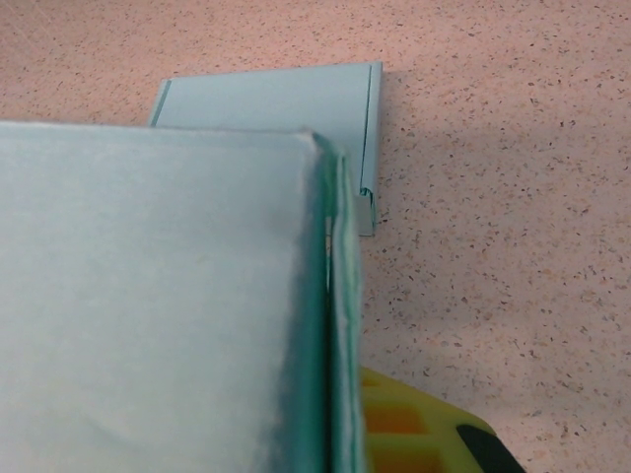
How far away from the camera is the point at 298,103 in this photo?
237 millimetres

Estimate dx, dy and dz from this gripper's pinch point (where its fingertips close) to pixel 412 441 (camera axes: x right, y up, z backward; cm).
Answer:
(1.4, 0.3, 3.3)

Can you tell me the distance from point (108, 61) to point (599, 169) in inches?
16.46

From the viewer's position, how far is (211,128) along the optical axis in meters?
0.242

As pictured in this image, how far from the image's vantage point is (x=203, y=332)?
60 millimetres

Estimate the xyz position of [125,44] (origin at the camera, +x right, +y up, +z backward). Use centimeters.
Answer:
(-19.0, 19.4, -37.9)

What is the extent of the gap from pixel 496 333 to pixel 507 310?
14 mm

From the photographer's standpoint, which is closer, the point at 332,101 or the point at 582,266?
the point at 582,266

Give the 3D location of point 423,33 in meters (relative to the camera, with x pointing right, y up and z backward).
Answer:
(0.085, 0.165, -0.306)

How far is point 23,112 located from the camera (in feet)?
1.176

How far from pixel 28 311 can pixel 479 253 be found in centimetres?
20.8

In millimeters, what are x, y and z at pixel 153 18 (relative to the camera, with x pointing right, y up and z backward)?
(-167, 227, -390)

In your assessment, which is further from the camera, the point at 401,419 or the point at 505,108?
the point at 505,108

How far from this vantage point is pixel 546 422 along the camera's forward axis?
0.576 ft

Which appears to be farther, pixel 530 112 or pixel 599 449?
pixel 530 112

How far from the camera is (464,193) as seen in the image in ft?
0.774

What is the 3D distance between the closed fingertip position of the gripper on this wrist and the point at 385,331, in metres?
0.121

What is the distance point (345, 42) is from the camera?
31.8 cm

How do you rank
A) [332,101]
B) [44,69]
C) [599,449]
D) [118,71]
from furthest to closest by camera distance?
1. [44,69]
2. [118,71]
3. [332,101]
4. [599,449]

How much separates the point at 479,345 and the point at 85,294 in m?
0.184

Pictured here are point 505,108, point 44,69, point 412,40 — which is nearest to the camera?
point 505,108

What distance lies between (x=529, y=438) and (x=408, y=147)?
0.178 metres

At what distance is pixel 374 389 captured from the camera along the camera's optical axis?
0.254 feet

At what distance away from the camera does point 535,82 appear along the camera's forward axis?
26.4cm

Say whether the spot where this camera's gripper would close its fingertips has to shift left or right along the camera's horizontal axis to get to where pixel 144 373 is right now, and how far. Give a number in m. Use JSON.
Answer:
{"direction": "left", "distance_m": 0.027}

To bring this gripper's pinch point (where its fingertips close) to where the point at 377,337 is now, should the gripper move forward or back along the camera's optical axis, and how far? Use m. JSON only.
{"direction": "forward", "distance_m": 0.114}

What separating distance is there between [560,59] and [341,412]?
0.306m
